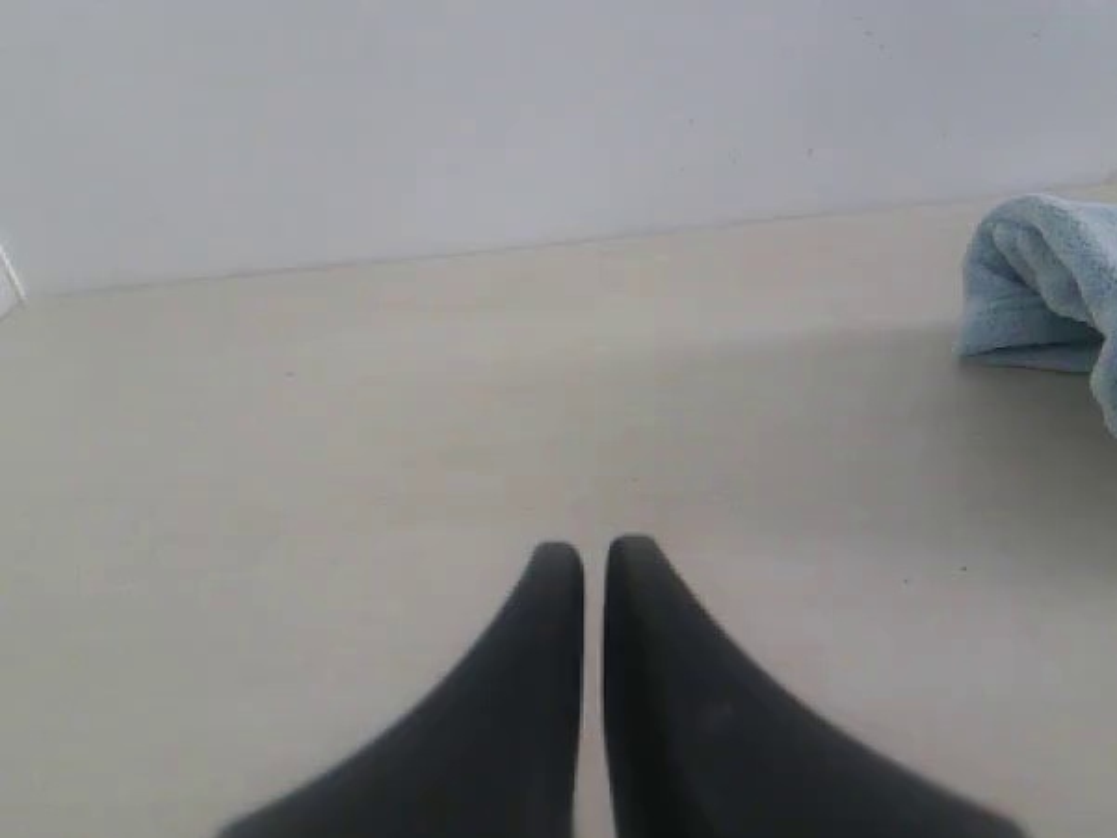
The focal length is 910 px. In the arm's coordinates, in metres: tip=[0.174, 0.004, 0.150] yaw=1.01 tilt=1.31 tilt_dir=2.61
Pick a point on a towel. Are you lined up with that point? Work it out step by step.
Towel: pixel (1097, 307)
Spot straight below the gripper: below the picture
Error right in the picture ≈ 0.192 m
Error up in the picture ≈ 0.246 m
Picture right, in the arm's axes = (cos(yaw), sin(yaw)) = (cos(1.01), sin(1.01)) = (0.532, 0.847)
Picture up, in the arm's axes = (-sin(yaw), cos(yaw)) = (-0.847, 0.532)
Move = error right × picture right + error up × picture up = 0.192 × (0.532, 0.847) + 0.246 × (-0.847, 0.532) = (-0.106, 0.293) m
Target = tip + move = (0.174, 0.004) + (-0.106, 0.293) = (0.068, 0.297) m
Distance to move = √((-0.106)² + 0.293²) = 0.312 m
Lined up (within 0.02 m)? 0.312 ≥ 0.02, so no
